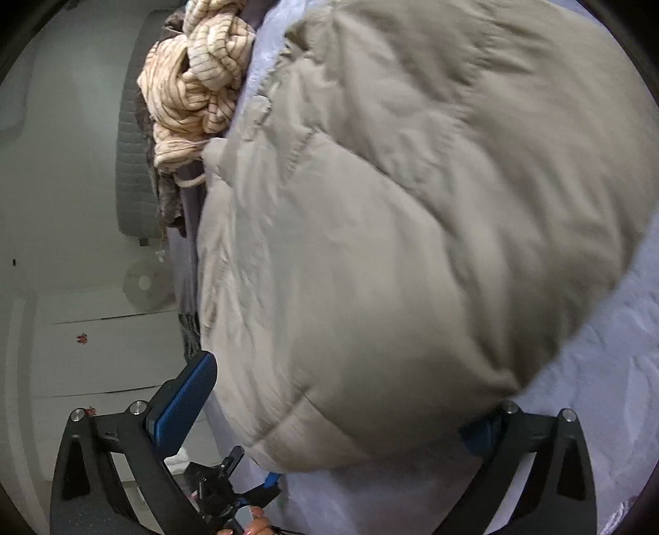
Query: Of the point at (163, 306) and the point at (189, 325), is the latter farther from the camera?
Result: No.
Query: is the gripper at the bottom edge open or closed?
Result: open, jaws wide apart
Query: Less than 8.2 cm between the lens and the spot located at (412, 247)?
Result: Yes.
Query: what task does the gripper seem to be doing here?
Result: It seems to be handling a puffy beige quilted item, maybe to fold or move it.
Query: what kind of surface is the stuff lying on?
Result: a pale lavender quilted fabric surface, likely a bed
